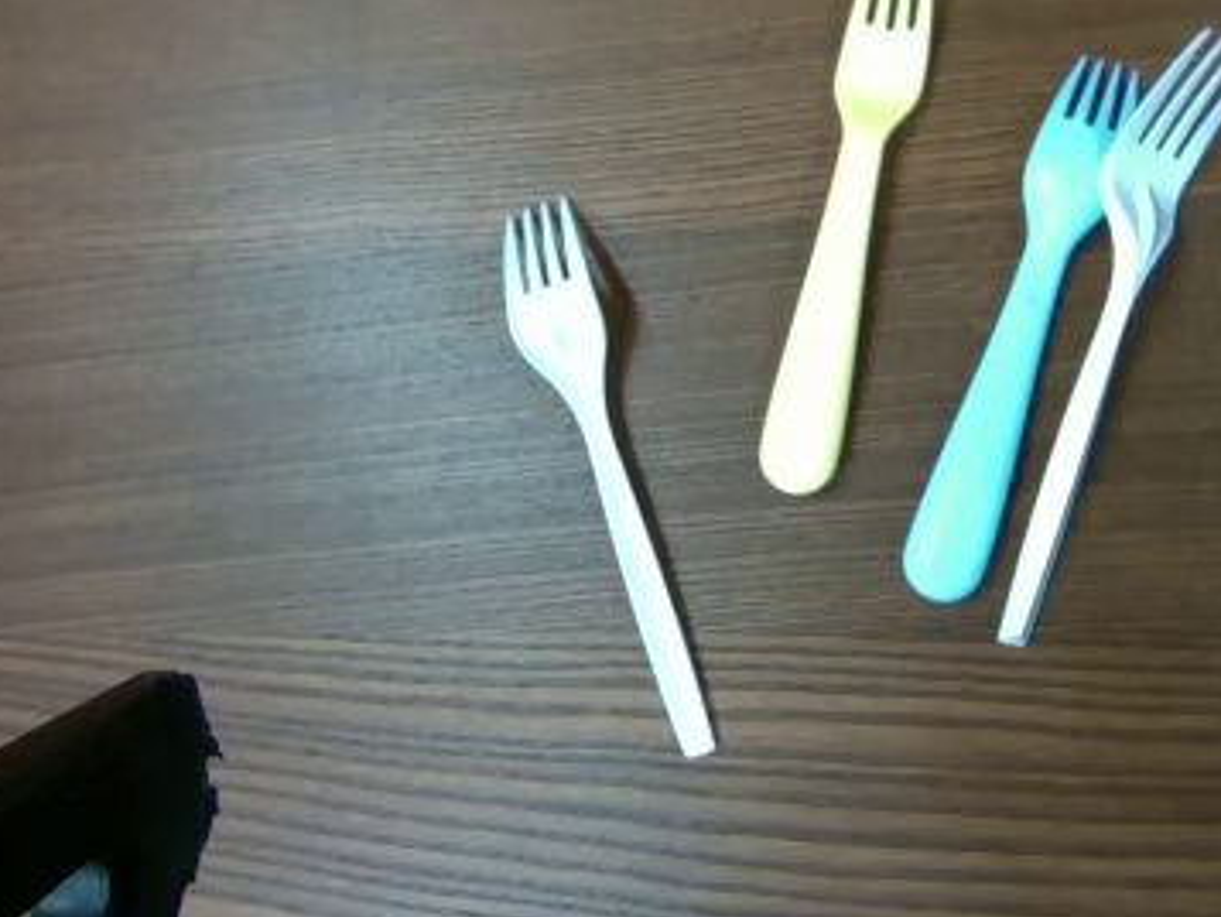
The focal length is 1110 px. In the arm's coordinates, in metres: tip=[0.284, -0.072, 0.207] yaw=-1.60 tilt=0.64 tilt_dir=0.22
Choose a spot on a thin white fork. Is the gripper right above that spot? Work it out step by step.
Thin white fork: at (555, 319)
Going straight down, the gripper lands at: (883, 583)
Offset right in the picture: about -0.093 m
Offset up in the picture: about 0.074 m
Picture right, in the arm's axes = (cos(yaw), sin(yaw)) = (cos(-1.60), sin(-1.60)) = (-0.029, -1.000)
Picture up, in the arm's axes = (-sin(yaw), cos(yaw)) = (1.000, -0.029)
Move = offset right * picture right + offset up * picture up = -0.093 * (-0.029, -1.000) + 0.074 * (1.000, -0.029) = (0.077, 0.091) m
Goal = tip + move = (0.284, -0.072) + (0.077, 0.091) = (0.361, 0.019) m
Length of the move = sqrt(0.077^2 + 0.091^2) = 0.119 m
Lined up (within 0.02 m)? 0.119 >= 0.02, so no
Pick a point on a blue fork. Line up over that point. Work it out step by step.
Blue fork: at (973, 473)
Going straight down, the gripper lands at: (883, 583)
Offset right in the picture: about 0.024 m
Offset up in the picture: about 0.031 m
Picture right, in the arm's axes = (cos(yaw), sin(yaw)) = (cos(-1.60), sin(-1.60)) = (-0.029, -1.000)
Picture up, in the arm's axes = (-sin(yaw), cos(yaw)) = (1.000, -0.029)
Move = offset right * picture right + offset up * picture up = 0.024 * (-0.029, -1.000) + 0.031 * (1.000, -0.029) = (0.030, -0.025) m
Goal = tip + move = (0.284, -0.072) + (0.030, -0.025) = (0.314, -0.097) m
Length of the move = sqrt(0.030^2 + (-0.025)^2) = 0.039 m
Lined up already (within 0.02 m)? 0.039 >= 0.02, so no
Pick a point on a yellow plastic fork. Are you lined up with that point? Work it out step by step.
Yellow plastic fork: at (890, 22)
Going straight down, the gripper lands at: (883, 583)
Offset right in the picture: about 0.004 m
Offset up in the picture: about 0.162 m
Picture right, in the arm's axes = (cos(yaw), sin(yaw)) = (cos(-1.60), sin(-1.60)) = (-0.029, -1.000)
Picture up, in the arm's axes = (-sin(yaw), cos(yaw)) = (1.000, -0.029)
Move = offset right * picture right + offset up * picture up = 0.004 * (-0.029, -1.000) + 0.162 * (1.000, -0.029) = (0.162, -0.009) m
Goal = tip + move = (0.284, -0.072) + (0.162, -0.009) = (0.446, -0.081) m
Length of the move = sqrt(0.162^2 + (-0.009)^2) = 0.162 m
Lined up (within 0.02 m)? 0.162 >= 0.02, so no
